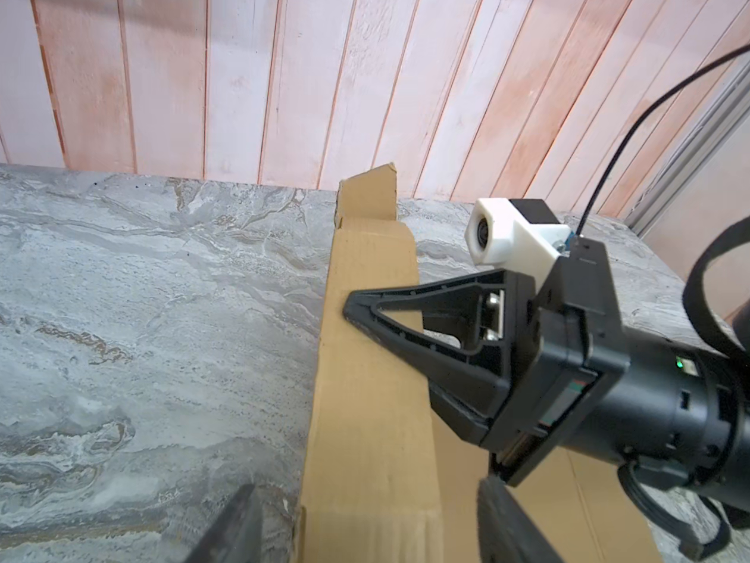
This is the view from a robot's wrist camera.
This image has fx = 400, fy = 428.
### how much up/down does the arm need to go, in the end effector's frame, to face the cardboard at (386, 538) straight on
Answer in centimeters.
down: 4.3 cm

### How far forward, along the gripper's axis, is the cardboard at (386, 538) from the tips of the jaws, in centimeters?
roughly 1.9 cm

### How far left or right of the fingertips is the cardboard at (386, 538), in centimeters?
right: 0.7 cm

